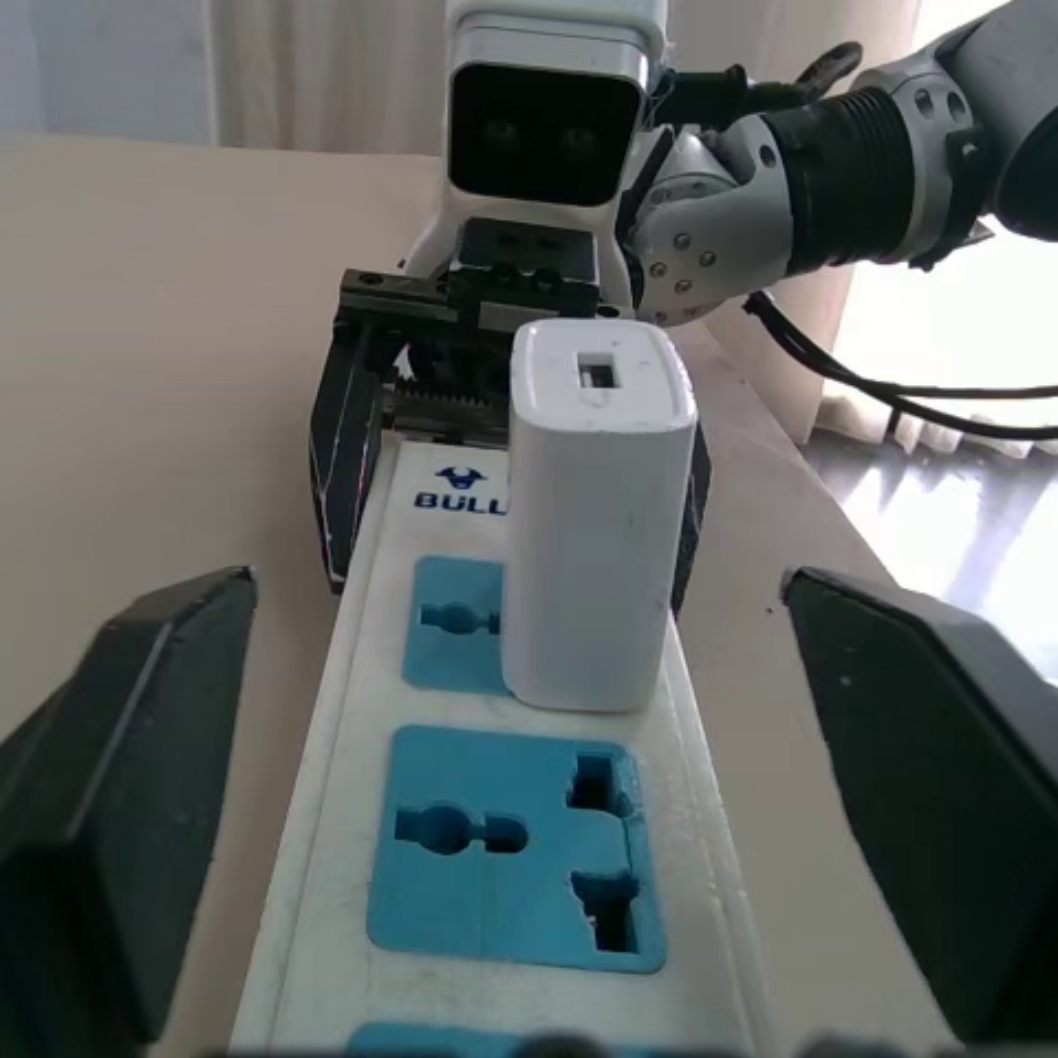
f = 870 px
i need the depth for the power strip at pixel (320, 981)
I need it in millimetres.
It's about 92 millimetres away.

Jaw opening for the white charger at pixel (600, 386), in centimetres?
Close to 2.3 centimetres.

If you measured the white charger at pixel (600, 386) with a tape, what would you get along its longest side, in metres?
Around 0.060 metres, longest side.

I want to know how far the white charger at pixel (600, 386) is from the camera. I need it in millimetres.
Around 124 millimetres.

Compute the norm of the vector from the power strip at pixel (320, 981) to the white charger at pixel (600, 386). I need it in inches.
I get 3.3 inches.

